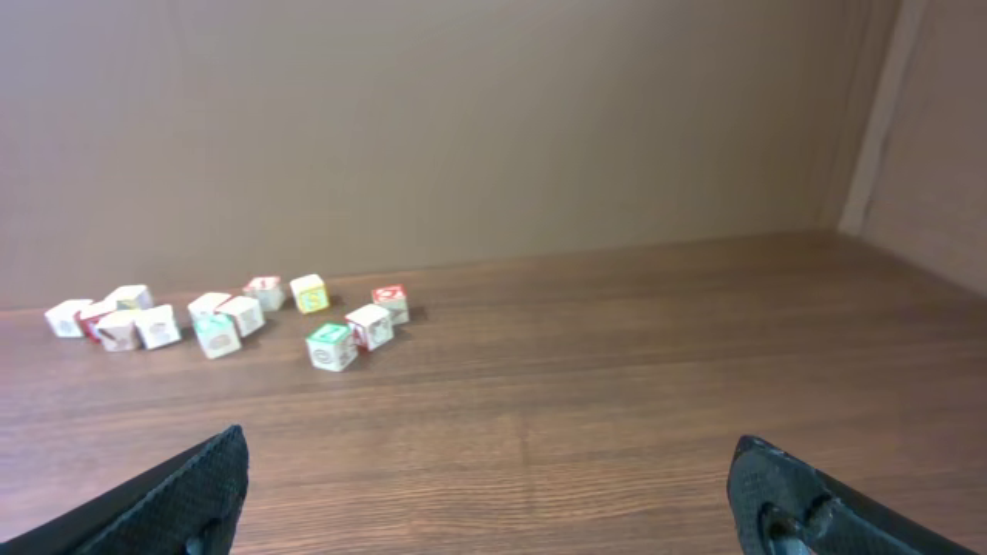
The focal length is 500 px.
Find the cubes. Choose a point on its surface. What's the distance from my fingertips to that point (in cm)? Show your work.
Where the fingertips would meet: pixel (488, 460), depth ~ 9.5 cm
Cubes: pixel (330, 347), depth ~ 43.0 cm
Ahead = object depth - fingertip depth = 43.0 - 9.5 = 33.5 cm
Right of the fingertips ~ -13.6 cm
Down from the fingertips ~ 2.7 cm
Distance = sqrt(ahead**2 + right**2 + down**2) = sqrt(33.5**2 + (-13.6)**2 + 2.7**2) = 36.3 cm
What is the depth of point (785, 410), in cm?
36.0
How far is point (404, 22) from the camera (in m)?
0.512
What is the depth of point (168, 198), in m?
0.565
